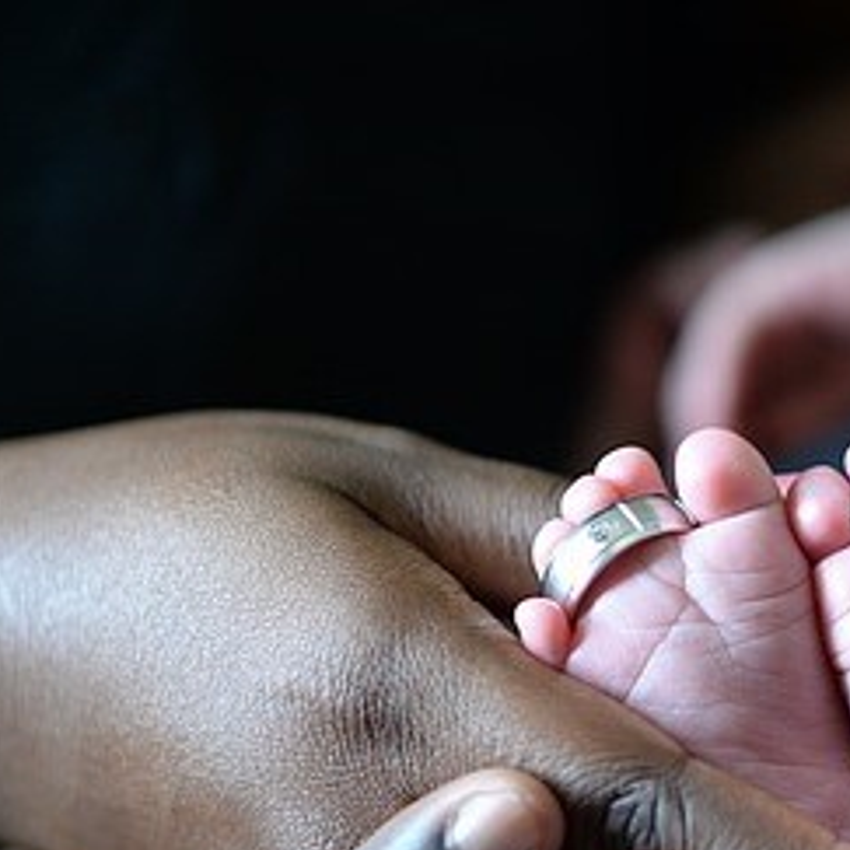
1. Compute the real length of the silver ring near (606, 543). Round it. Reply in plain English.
The estimated length of the silver ring near (606, 543) is 0.02 m.
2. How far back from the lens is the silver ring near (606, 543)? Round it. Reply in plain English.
The distance between the lens and the silver ring near (606, 543) is 0.42 m.
